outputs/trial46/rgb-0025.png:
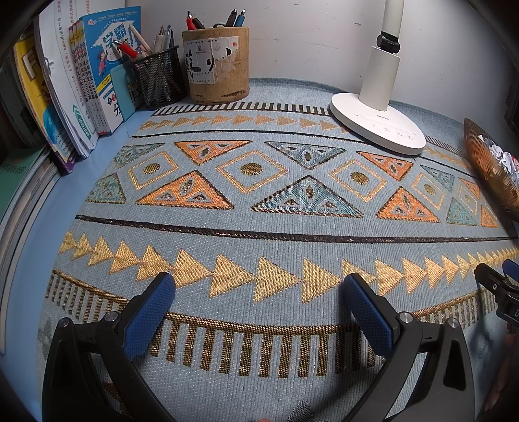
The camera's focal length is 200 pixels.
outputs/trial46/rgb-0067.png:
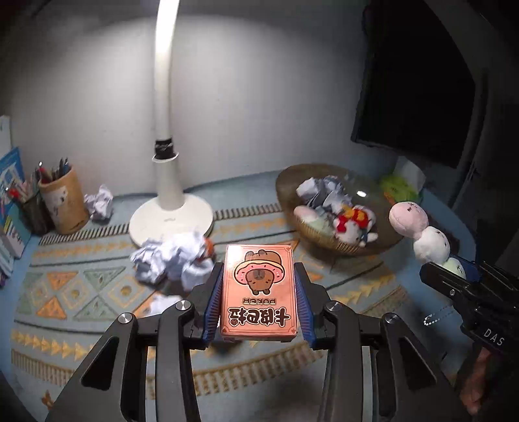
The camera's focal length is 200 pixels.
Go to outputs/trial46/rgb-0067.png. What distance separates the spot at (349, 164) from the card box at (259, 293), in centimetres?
I get 55.4 cm.
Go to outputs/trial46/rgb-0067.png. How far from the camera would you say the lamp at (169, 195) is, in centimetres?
Maybe 33.1 cm.
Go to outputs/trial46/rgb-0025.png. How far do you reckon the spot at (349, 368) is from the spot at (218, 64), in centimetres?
It comes to 33.2 cm.
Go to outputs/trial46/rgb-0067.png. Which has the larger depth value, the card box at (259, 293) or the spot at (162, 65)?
The spot at (162, 65) is the farther one.
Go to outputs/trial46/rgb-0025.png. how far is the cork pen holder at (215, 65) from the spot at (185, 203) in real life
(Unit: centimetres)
It's about 19.9 cm.
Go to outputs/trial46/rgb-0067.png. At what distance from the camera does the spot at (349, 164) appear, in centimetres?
53.9 cm.
